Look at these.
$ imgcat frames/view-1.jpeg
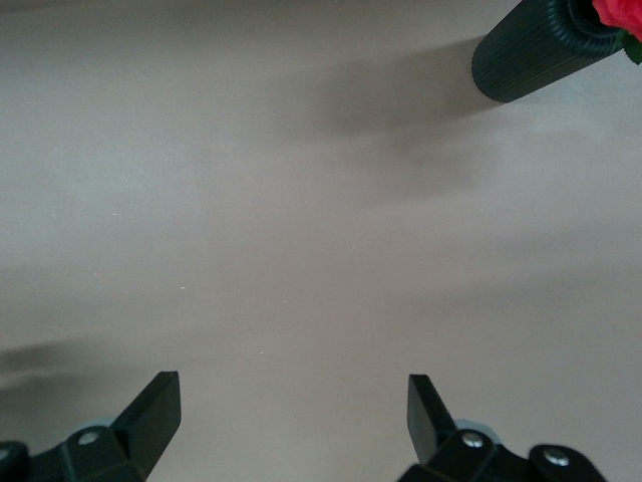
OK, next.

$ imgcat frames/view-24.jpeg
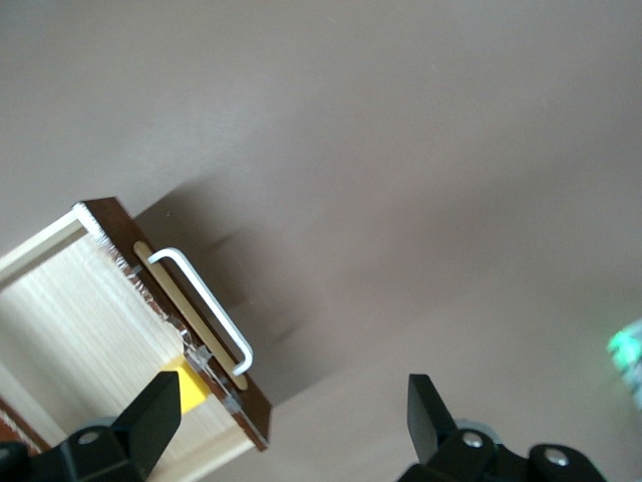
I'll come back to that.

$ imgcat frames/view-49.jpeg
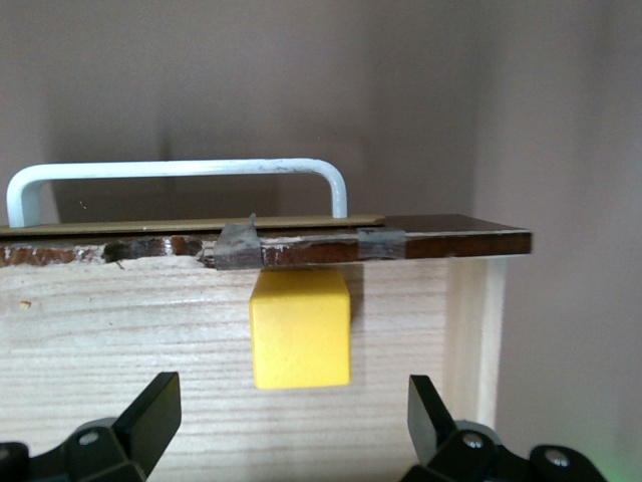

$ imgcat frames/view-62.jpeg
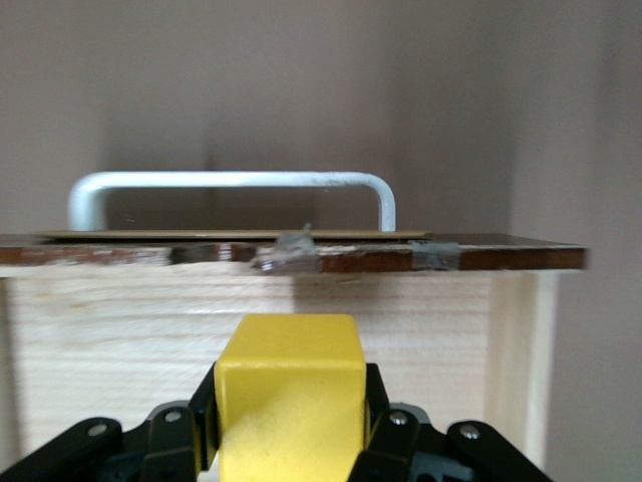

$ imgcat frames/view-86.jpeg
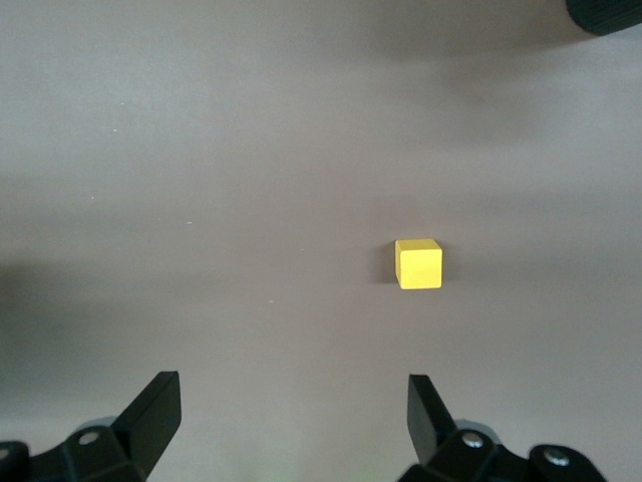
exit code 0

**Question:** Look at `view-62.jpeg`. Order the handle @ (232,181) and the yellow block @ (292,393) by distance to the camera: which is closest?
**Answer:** yellow block

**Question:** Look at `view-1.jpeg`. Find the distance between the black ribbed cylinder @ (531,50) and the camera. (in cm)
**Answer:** 39.5

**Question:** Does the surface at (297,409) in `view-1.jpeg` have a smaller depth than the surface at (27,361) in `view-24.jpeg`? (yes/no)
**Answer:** no

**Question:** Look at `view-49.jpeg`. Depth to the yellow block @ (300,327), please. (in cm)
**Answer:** 19.1

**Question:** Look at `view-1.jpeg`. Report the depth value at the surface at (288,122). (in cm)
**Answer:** 54.0

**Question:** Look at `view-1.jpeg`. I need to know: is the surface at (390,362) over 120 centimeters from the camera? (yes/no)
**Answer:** no

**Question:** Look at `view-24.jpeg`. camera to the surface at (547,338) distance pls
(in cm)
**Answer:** 58.0

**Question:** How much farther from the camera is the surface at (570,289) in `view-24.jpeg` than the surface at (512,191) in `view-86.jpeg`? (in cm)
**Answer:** 7.9

